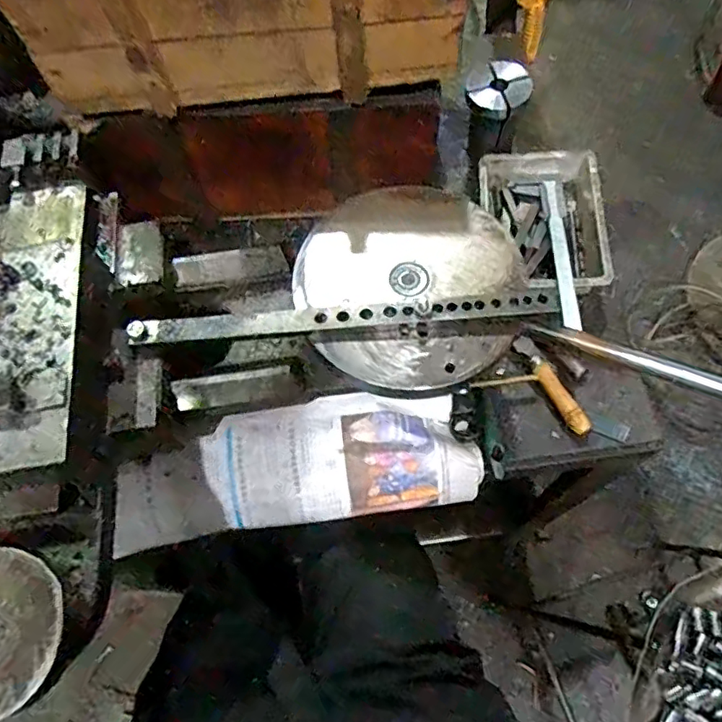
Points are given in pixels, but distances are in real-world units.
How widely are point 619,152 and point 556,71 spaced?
1.065 feet

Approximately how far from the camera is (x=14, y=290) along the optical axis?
42.2cm

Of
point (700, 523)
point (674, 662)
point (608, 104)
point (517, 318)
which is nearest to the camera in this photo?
point (517, 318)

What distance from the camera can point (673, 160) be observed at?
1.790m

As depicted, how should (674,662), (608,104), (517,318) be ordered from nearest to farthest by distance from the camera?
(517,318) → (674,662) → (608,104)

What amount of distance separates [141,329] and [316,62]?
0.267m

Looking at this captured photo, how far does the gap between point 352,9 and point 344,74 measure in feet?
0.188

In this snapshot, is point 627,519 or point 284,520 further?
point 627,519

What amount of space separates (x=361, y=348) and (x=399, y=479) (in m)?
0.144

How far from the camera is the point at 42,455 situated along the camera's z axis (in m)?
0.374

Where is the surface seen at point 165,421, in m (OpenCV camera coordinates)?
(-0.153, 0.047, 0.455)

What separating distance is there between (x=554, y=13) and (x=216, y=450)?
180.1 cm

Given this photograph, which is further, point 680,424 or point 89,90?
point 680,424

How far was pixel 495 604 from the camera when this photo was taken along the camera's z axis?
3.789ft

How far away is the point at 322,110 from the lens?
1.761 feet

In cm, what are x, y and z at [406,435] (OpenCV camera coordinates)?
(4.2, 6.8, 53.1)

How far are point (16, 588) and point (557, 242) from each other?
0.549m

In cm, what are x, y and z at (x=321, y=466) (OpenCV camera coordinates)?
(-3.6, 9.7, 53.7)

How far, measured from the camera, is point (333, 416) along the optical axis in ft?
1.775

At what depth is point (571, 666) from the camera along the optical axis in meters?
1.125

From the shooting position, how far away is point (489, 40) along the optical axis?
80.7cm

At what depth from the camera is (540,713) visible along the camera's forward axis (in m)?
1.077
